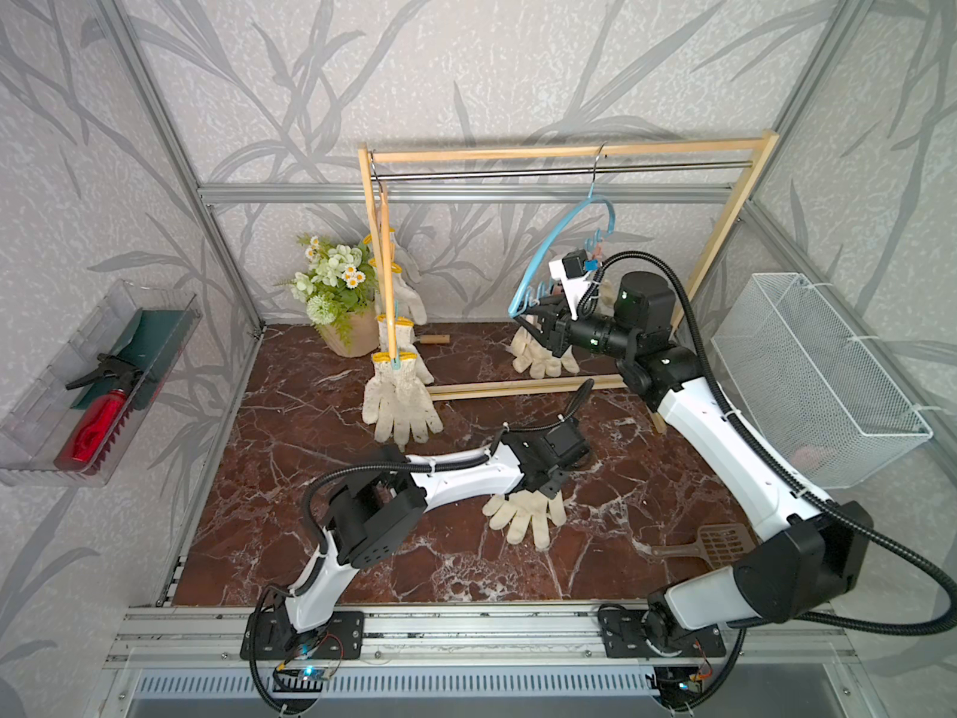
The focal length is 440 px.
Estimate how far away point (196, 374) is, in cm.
100.1
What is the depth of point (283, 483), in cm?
93.2
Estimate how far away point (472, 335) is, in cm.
120.2
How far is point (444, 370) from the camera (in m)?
1.12
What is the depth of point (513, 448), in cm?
64.9
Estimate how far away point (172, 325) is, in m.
0.72
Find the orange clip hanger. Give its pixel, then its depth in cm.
(386, 219), 65.9 cm
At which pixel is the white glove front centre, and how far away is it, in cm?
(404, 295), 89.9 cm
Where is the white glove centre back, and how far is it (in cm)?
(401, 256), 97.6 cm
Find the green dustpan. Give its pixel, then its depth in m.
(153, 341), 0.764 m
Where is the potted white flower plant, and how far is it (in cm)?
(335, 283), 89.1 cm
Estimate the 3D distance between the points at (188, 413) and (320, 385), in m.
0.29
